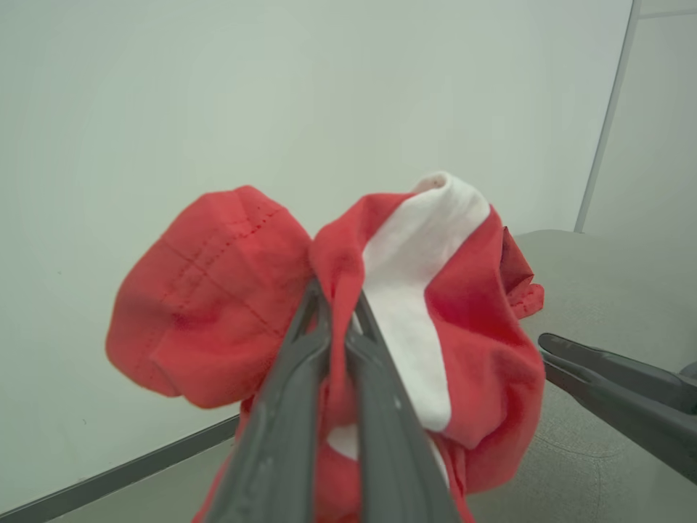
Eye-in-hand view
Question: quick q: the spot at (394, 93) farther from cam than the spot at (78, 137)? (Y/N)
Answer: Y

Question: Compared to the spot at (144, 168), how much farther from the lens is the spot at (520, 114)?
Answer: 577 millimeters

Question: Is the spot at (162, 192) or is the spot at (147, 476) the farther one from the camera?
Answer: the spot at (147, 476)

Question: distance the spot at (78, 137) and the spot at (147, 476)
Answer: 607 millimeters

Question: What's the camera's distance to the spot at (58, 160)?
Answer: 433 millimeters

